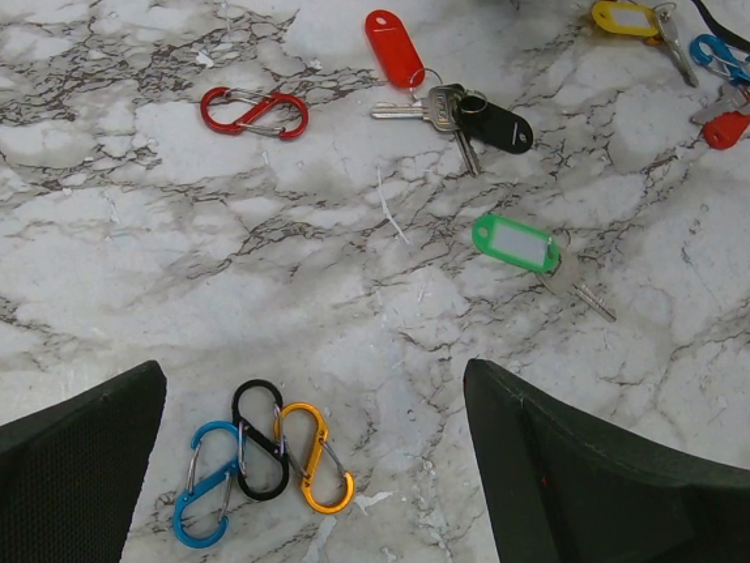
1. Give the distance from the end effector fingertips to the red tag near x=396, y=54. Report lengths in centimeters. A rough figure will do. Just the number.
20
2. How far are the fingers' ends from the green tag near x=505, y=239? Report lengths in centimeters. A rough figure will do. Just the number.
16
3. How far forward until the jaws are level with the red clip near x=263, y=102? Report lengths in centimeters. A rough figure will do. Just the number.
15
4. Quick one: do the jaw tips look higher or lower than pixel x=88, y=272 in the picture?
Lower
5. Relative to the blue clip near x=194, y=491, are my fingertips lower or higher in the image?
Higher
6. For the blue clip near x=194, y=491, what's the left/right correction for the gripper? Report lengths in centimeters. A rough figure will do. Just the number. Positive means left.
5
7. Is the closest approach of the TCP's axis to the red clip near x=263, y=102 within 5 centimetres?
Yep
